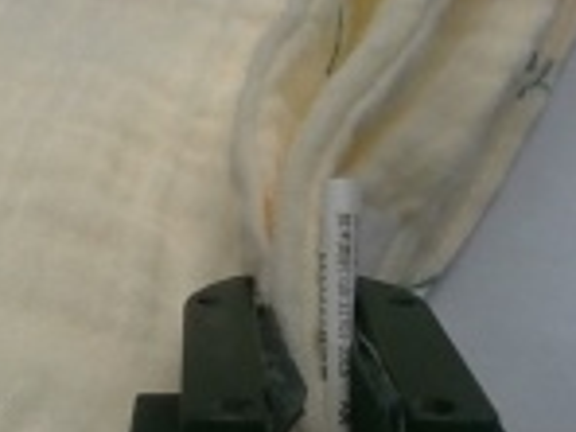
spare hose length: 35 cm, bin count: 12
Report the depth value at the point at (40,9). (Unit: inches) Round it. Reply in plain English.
It's about 7 inches away.
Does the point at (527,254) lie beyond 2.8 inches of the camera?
Yes.
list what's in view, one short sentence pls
A cream-colored fabric with dark marks, a white printed tag, two dark gripper fingers and a plain greyish surface.
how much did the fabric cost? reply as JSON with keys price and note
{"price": null, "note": "can't tell the price from the photo"}
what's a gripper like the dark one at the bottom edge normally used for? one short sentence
It's used to grasp and hold objects so a robot or operator can move them.
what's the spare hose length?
35 cm
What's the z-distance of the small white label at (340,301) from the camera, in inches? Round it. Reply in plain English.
4 inches from the camera.
